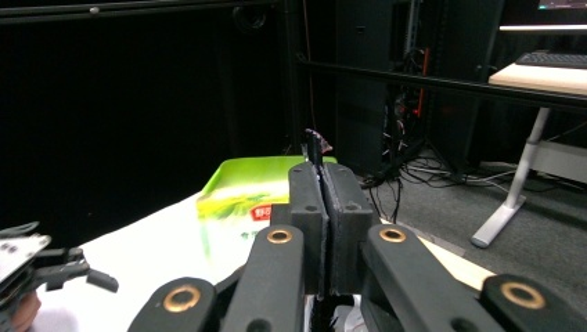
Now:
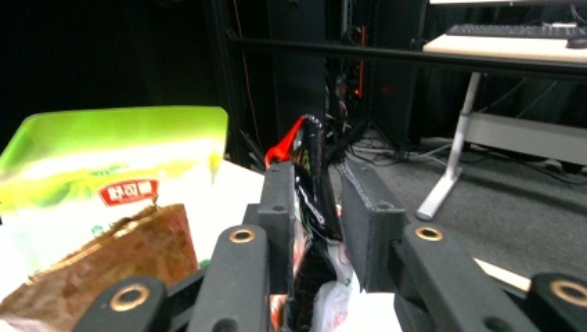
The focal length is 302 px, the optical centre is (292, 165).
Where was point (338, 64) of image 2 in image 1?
[399, 86]
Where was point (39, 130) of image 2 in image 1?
[224, 170]
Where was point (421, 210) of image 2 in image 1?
[476, 237]
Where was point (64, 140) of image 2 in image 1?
[235, 176]
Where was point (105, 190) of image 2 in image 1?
[254, 210]
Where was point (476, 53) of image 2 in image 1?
[547, 88]
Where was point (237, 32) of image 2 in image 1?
[306, 55]
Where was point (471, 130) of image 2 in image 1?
[538, 159]
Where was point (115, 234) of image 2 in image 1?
hidden
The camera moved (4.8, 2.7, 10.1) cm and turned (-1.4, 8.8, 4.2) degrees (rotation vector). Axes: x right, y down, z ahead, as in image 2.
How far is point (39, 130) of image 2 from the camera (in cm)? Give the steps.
In image 1: (224, 170)
Lens distortion: small
With the camera's turn undone = (224, 170) rotated by (1.4, -8.8, -4.2) degrees = (173, 170)
Shift in x = 173 - 39 = 134 px
Pixels from centre = 173 - 292 = -119 px
Depth = (focal length * move right - pixels from centre * move ahead) / shift = (302 * 4.8 - (-119) * 10.1) / 134 = (1449.6 - (-1201.9)) / 134 = 2651.5 / 134 = 19.8 cm
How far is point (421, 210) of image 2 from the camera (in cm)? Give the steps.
In image 1: (476, 237)
Lens distortion: small
With the camera's turn undone = (476, 237) rotated by (1.4, -8.8, -4.2) degrees = (421, 213)
Shift in y = 213 - 210 = 3 px, too small to triangulate
Depth: about 136.6 cm
